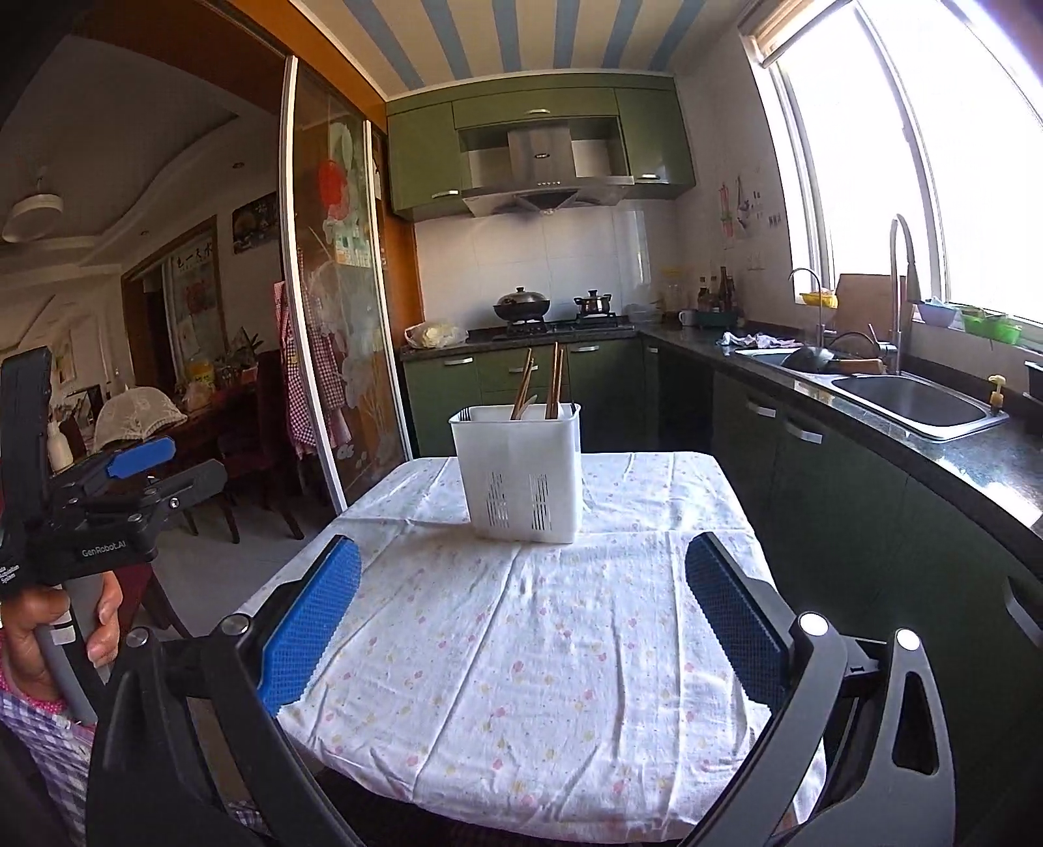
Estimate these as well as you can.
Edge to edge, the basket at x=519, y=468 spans 0.142 m.
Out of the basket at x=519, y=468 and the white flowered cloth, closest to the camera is the white flowered cloth.
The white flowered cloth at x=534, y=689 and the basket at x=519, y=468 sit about 0.240 m from each other.
